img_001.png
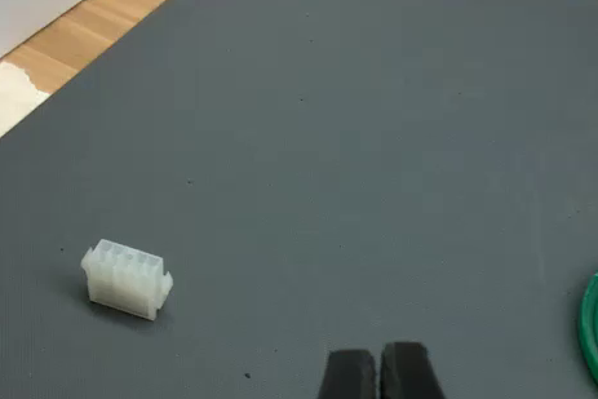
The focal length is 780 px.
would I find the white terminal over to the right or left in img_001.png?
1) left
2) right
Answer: 1
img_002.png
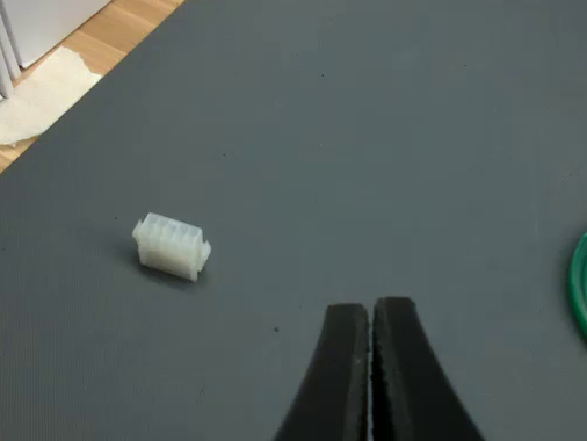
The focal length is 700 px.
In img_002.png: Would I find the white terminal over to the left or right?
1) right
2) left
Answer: 2
